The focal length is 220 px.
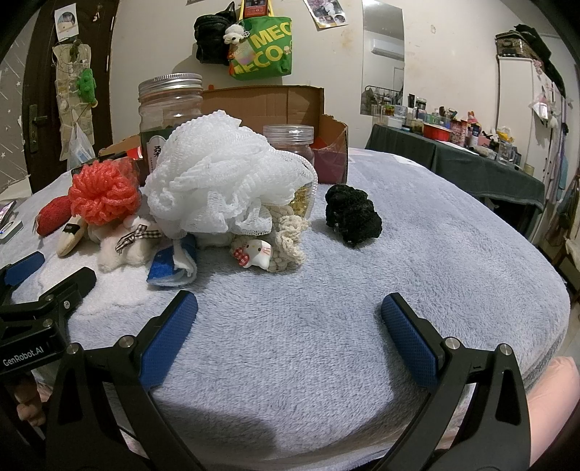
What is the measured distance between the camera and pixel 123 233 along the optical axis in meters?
0.14

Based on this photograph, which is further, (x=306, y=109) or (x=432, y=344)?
(x=306, y=109)

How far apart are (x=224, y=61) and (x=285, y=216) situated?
4.188 feet

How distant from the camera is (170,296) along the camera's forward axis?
108mm

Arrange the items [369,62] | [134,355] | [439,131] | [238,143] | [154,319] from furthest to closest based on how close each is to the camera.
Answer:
[369,62], [439,131], [238,143], [154,319], [134,355]

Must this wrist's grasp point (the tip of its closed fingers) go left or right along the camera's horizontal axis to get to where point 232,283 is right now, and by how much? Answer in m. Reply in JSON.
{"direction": "left", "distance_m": 0.033}

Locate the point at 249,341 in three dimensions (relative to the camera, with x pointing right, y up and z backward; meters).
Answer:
(-0.017, -0.049, -0.089)

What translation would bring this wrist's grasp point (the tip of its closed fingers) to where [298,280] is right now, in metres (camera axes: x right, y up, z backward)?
(0.005, 0.009, 0.005)

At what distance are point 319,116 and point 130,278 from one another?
0.46m

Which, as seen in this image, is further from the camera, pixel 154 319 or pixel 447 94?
pixel 447 94

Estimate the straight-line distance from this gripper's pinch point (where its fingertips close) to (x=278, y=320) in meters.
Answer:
0.03

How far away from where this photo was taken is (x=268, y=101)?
0.43 meters

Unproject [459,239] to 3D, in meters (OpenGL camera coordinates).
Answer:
(0.156, -0.008, -0.160)

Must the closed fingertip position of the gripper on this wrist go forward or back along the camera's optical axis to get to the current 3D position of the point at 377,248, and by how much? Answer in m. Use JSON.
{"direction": "forward", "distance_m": 0.022}

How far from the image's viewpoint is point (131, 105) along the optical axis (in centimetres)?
108.3

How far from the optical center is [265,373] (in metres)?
0.08

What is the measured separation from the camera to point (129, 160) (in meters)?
0.14

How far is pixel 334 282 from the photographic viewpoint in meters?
0.12

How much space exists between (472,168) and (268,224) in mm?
1008

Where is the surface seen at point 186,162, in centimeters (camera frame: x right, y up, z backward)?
(-4.7, 3.1, -9.2)

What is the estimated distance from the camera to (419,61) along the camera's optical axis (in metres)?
0.96

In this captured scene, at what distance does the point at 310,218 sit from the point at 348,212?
4.7cm

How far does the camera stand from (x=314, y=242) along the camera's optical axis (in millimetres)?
157

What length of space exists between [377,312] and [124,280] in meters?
0.15

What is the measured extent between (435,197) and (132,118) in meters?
1.73

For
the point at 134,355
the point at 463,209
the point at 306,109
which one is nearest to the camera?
the point at 134,355

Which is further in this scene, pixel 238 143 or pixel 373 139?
pixel 373 139
